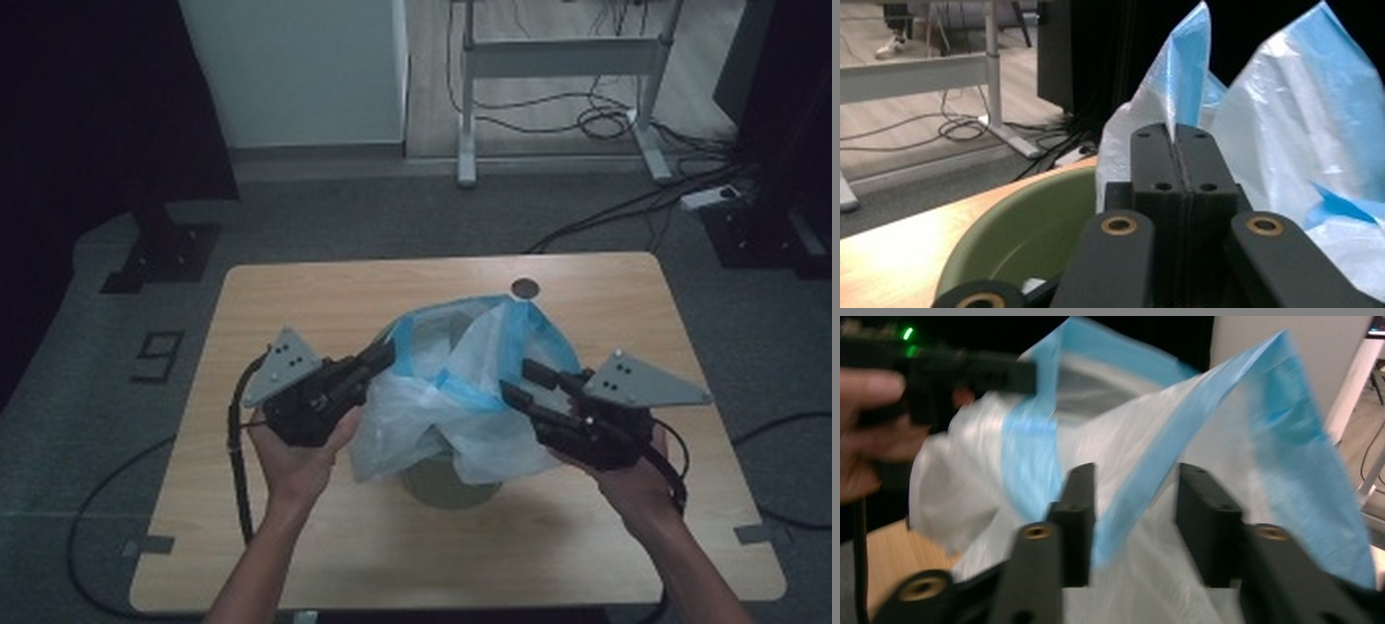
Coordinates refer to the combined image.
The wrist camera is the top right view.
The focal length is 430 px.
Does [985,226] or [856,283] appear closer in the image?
[985,226]

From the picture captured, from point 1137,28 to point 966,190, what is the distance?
0.91 m

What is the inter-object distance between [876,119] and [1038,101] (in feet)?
2.83

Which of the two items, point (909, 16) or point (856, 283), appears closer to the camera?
point (856, 283)

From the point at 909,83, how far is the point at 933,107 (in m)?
0.56

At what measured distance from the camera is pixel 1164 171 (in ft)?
0.31

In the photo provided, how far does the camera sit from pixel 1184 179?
93 millimetres

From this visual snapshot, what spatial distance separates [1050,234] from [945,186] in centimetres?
161.3

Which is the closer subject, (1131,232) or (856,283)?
(1131,232)

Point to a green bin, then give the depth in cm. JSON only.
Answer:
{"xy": [1022, 238], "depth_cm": 24.9}

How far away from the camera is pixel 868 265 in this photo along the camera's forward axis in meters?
0.46

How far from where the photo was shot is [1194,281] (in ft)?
0.29

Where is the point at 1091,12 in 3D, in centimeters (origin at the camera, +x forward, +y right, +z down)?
(174.0, -7.8, -56.0)

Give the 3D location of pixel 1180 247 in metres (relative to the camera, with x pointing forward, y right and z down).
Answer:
(0.087, 0.014, 0.019)

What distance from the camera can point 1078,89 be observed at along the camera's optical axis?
1948 millimetres

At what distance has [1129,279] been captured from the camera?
6.2cm

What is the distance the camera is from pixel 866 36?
11.096 ft

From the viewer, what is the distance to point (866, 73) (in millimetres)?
1744
